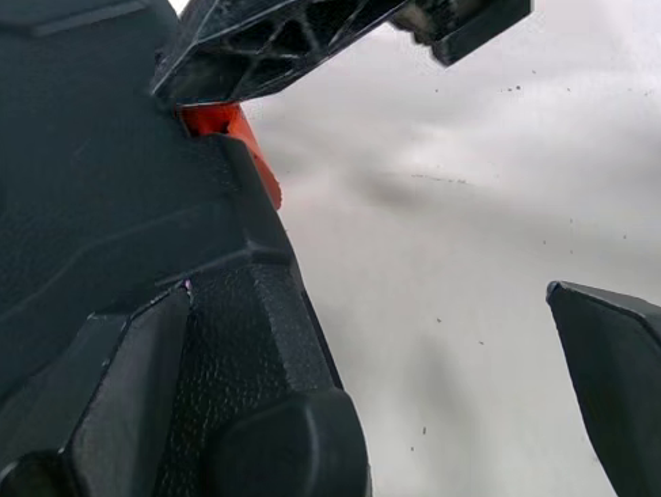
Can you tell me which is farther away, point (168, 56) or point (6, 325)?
Point (168, 56).
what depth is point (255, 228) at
About 11 centimeters.
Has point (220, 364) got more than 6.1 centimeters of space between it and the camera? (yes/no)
Yes.
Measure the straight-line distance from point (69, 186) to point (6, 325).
About 3 centimeters.
